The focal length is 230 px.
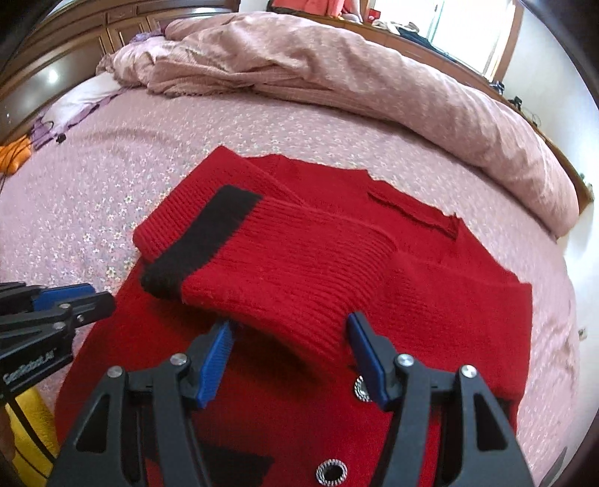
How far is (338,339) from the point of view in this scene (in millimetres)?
113

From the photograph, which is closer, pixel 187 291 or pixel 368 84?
pixel 187 291

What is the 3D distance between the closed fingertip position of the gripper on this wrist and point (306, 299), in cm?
1.8

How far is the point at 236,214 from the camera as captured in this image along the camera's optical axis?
0.17 m

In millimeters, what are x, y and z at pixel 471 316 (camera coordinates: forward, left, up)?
(160, -171, -57)

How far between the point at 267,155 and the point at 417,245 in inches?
8.14

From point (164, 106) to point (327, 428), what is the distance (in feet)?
1.97

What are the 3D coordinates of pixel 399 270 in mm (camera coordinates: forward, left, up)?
(175, -91, -12)

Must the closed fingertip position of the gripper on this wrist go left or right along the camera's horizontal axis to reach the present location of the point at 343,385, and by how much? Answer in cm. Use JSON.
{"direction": "right", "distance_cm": 3.7}

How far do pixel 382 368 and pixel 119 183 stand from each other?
33.5 centimetres

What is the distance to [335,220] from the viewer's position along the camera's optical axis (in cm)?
15.9

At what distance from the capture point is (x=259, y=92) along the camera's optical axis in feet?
1.35

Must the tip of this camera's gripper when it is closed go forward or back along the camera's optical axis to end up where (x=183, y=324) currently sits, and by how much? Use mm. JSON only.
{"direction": "forward", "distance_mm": 20}

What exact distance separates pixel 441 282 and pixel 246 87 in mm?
526

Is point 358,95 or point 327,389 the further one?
point 358,95

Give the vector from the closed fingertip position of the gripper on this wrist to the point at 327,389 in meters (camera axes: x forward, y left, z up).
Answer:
(0.008, -0.025, -0.055)

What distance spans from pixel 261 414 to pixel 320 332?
76 millimetres

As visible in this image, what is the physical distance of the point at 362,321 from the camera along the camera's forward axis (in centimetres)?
10.3

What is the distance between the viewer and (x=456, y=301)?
0.558 feet

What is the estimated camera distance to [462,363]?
134 millimetres

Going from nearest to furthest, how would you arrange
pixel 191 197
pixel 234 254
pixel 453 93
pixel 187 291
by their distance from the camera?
pixel 187 291 < pixel 234 254 < pixel 191 197 < pixel 453 93

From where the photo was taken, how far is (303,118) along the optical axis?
1.168 feet

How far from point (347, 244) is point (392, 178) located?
8.18 inches

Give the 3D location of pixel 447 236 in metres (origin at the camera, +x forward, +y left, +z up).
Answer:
(0.232, -0.193, 0.023)

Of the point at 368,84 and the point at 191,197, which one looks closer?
the point at 191,197

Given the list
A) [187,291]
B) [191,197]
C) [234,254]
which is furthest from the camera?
[191,197]

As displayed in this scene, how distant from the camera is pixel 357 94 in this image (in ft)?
1.09
